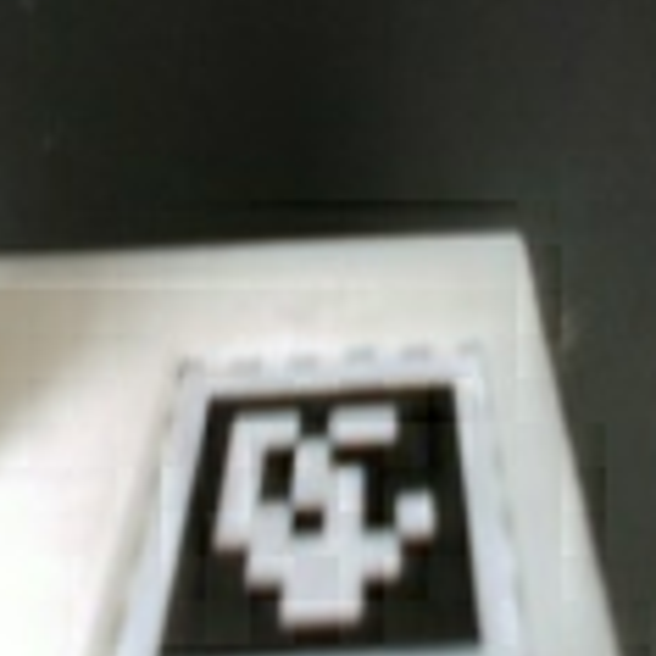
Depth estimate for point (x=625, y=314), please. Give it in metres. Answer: Around 0.139 m.
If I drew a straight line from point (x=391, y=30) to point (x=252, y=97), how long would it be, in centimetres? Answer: My estimate is 2.2 cm.
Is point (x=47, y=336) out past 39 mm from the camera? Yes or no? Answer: yes
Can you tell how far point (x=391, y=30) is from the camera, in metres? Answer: Depth: 0.128 m.
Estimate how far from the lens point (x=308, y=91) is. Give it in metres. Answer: It's about 0.131 m away.
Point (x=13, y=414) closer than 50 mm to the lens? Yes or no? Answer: no
